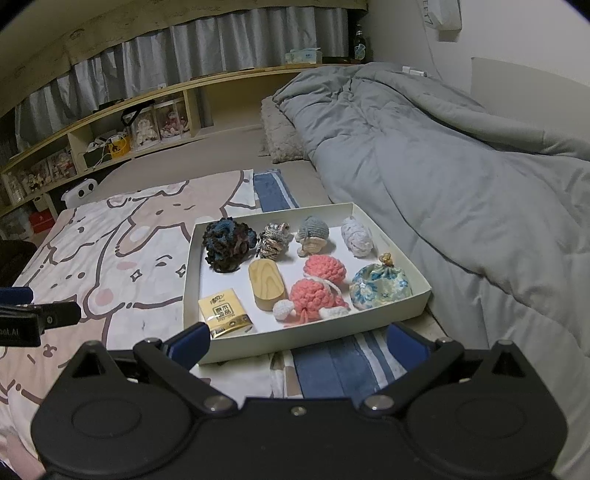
> Before I do anything, I need to know how wide the grey crocheted toy located at (x=312, y=234) is. Round it.
~5 cm
> How long is the grey crocheted toy located at (x=312, y=234) physically? Round it.
~7 cm
> Along the viewing direction, how far away is the grey duvet located at (x=484, y=199)? Round it.
~32 cm
> Give me the depth of the grey crocheted toy located at (x=312, y=234). Round it.
~45 cm
